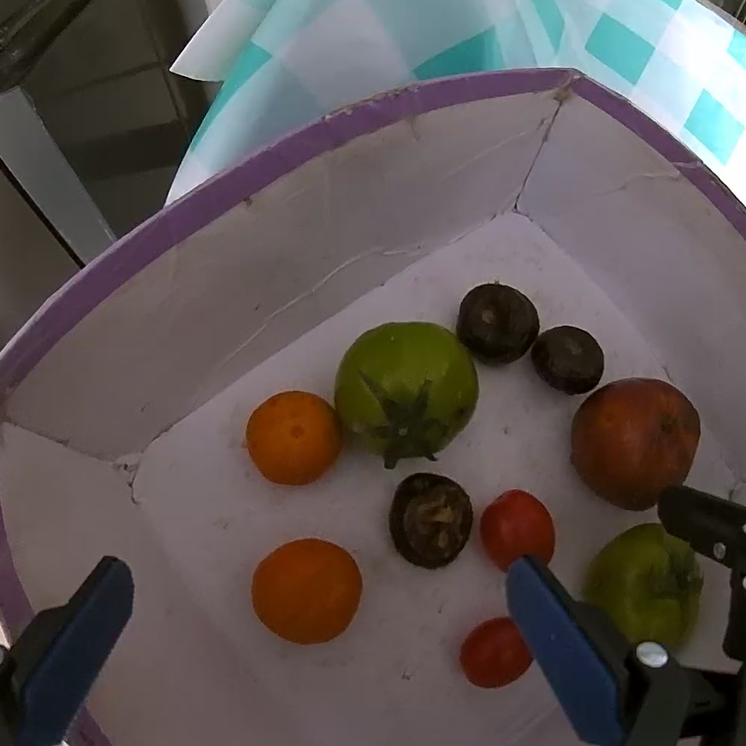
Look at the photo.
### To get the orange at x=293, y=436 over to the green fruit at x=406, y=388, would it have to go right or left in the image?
right

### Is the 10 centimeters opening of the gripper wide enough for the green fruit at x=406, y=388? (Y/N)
Y

